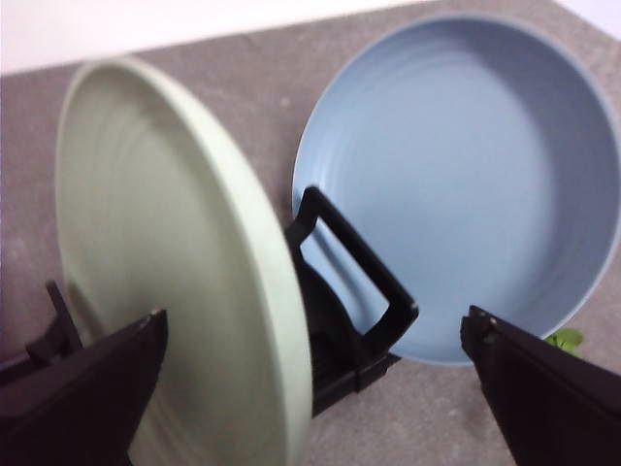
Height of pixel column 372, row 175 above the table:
8.1 centimeters
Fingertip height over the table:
17.2 centimeters
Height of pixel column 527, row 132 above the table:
15.2 centimeters
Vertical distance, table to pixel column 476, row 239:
9.8 centimeters
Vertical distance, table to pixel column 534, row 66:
18.0 centimeters
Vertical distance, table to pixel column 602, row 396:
23.1 centimeters
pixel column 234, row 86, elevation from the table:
0.0 centimeters
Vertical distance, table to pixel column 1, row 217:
0.0 centimeters
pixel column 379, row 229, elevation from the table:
6.3 centimeters
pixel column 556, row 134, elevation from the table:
16.1 centimeters
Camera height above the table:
29.2 centimeters
